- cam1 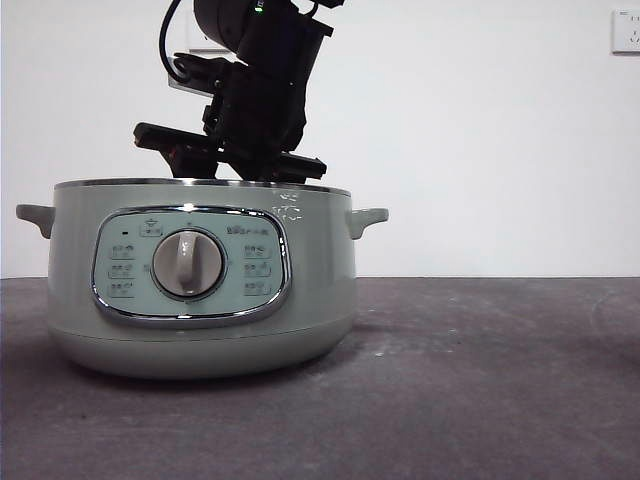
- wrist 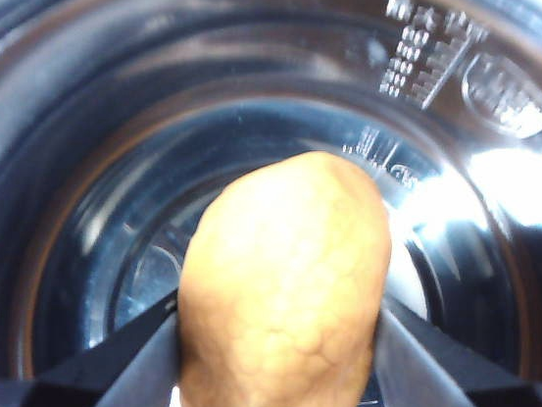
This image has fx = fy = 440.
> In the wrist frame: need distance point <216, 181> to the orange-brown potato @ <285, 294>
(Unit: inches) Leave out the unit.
3.8
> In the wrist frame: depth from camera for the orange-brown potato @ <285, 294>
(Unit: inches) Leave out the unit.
3.7
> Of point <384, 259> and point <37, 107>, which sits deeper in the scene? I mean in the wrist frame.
point <37, 107>
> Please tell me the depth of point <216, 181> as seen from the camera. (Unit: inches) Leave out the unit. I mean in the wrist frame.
7.1
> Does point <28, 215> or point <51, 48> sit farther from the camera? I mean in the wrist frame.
point <28, 215>
